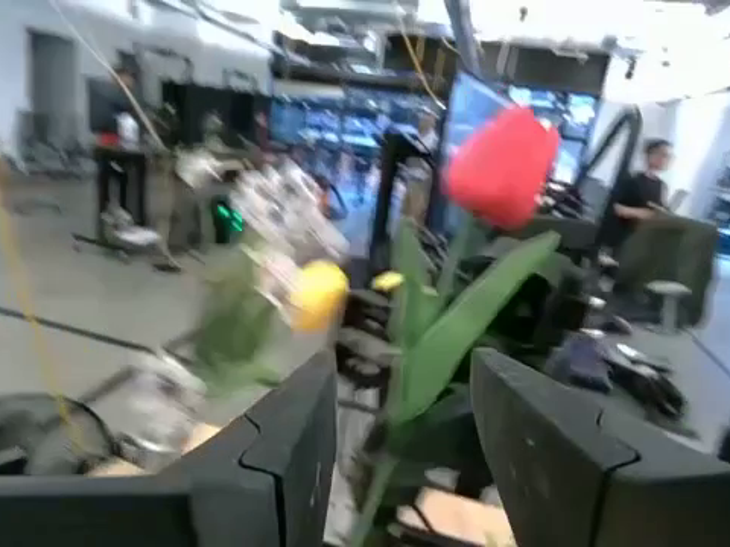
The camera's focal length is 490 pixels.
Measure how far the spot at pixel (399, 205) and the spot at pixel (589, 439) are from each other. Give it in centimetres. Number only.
115
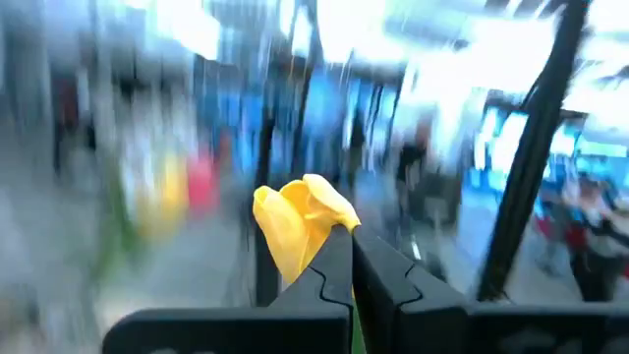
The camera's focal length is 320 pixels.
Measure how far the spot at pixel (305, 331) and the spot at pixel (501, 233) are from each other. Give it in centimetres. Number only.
55
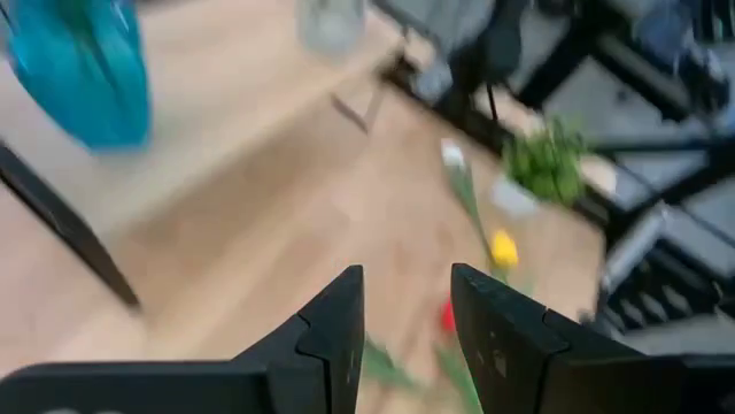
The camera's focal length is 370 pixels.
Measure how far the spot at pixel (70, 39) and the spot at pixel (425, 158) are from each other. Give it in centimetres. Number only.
48
